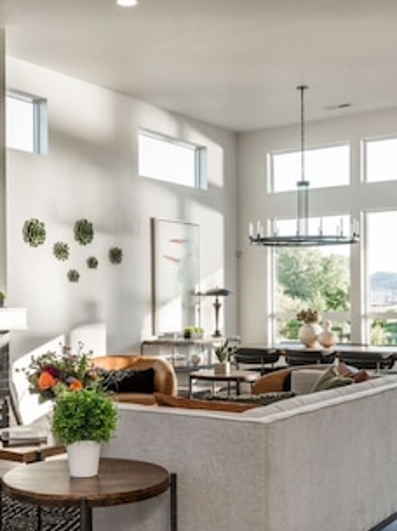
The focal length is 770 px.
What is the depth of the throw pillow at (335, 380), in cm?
406.2
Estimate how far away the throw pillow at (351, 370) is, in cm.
431.6
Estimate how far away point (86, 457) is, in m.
2.711
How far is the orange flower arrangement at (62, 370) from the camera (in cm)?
407.0
